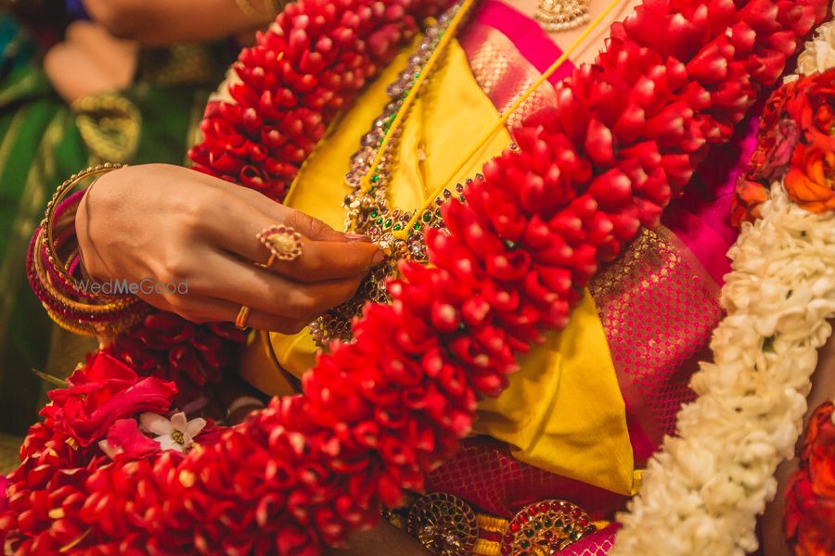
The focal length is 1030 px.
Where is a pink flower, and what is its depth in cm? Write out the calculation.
Pixel: (105, 398)
Opposite edges: (43, 414), (173, 383)
Apparent size = sqrt((173 - 43)^2 + (414 - 383)^2) = 134 px
Physical size ≈ 6.1 cm
Distance from the camera = focal length * physical size / apparent size = 1030 * 6.1 / 134 = 46.9 cm
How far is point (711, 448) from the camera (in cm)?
41.4
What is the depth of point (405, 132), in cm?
51.2
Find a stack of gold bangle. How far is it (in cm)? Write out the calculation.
Pixel: (62, 279)
Opposite edges: (55, 192), (96, 334)
Apparent size = sqrt((96 - 55)^2 + (334 - 192)^2) = 148 px
Physical size ≈ 7.2 cm
Distance from the camera = focal length * physical size / apparent size = 1030 * 7.2 / 148 = 50.1 cm
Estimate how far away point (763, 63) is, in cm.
44.4
